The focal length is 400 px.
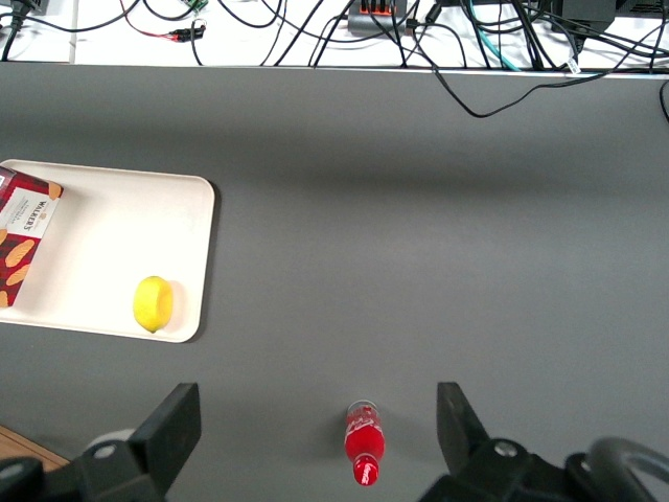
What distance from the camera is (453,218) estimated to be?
65.3 cm

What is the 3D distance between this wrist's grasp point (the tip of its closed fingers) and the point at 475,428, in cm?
6.7

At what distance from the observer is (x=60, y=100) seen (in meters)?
0.687

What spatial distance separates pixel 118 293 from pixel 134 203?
0.150 metres

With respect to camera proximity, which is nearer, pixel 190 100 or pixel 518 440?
pixel 518 440

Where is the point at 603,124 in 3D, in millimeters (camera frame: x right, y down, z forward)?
(439, -211, 663)

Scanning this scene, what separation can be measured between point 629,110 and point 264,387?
750 mm

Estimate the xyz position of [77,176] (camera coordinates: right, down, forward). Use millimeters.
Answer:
(-440, -127, 672)

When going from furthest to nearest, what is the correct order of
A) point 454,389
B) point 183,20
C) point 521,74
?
point 183,20, point 521,74, point 454,389

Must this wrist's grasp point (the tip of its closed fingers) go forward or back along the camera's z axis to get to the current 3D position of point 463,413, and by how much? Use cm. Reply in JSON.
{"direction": "back", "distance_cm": 4.2}

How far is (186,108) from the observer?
26.82 inches

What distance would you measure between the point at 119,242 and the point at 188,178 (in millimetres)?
154

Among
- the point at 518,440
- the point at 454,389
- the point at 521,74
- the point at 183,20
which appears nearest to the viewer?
the point at 454,389

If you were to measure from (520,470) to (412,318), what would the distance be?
0.559 meters

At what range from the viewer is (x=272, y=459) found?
62.0 cm

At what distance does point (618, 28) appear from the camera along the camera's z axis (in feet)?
2.688

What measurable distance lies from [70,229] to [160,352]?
0.840ft

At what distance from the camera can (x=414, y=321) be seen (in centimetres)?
63.7

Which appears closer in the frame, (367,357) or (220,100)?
(367,357)

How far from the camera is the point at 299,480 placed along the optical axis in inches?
24.27

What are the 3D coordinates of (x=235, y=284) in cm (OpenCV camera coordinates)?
(-16.6, 5.4, 64.8)

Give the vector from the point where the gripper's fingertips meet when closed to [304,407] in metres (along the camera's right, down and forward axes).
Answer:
(-0.044, 0.190, 0.472)

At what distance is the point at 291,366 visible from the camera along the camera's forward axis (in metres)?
0.634

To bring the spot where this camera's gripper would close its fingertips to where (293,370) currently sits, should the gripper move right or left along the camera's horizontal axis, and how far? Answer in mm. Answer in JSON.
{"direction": "left", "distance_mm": 63}

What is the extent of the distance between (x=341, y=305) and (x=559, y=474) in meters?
0.553

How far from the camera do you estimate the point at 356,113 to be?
0.674 m

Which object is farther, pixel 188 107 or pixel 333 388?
pixel 188 107
